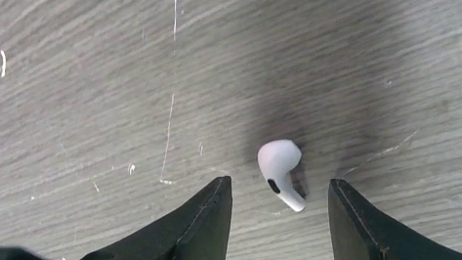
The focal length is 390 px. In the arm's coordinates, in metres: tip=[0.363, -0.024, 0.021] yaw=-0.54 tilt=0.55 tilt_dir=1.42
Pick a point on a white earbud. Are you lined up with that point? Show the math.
White earbud: at (277, 155)
Where the gripper would land: (279, 186)
Gap right in the image ≈ -0.001 m
Gap up in the image ≈ 0.012 m
Image right, in the arm's axes = (cos(yaw), sin(yaw)) = (cos(-0.54), sin(-0.54)) = (0.858, -0.514)
Image up, in the arm's axes = (-sin(yaw), cos(yaw)) = (0.514, 0.858)
Move = gap right × image right + gap up × image up = -0.001 × (0.858, -0.514) + 0.012 × (0.514, 0.858) = (0.005, 0.011) m
Target = tip + move = (0.363, -0.024) + (0.005, 0.011) = (0.368, -0.013) m
Distance to move = √(0.005² + 0.011²) = 0.012 m
Lined up (within 0.02 m)? 0.012 < 0.02, so yes
